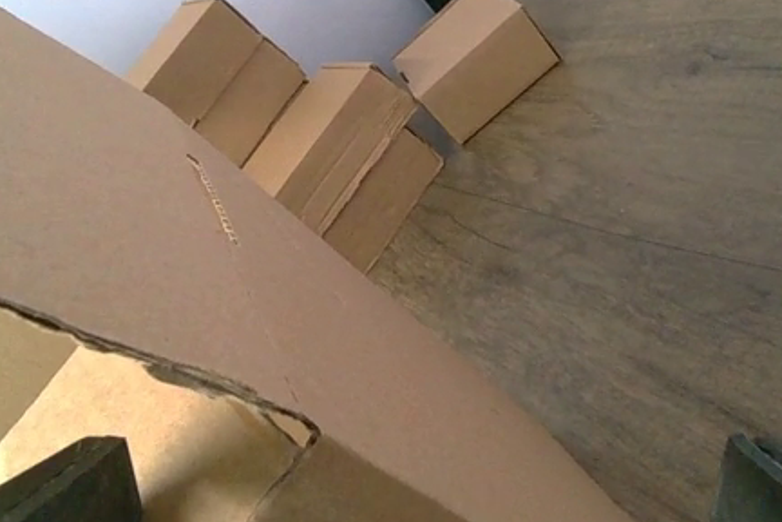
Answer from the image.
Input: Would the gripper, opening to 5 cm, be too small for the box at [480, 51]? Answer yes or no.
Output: Yes.
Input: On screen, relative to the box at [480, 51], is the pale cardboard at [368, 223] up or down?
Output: Down.
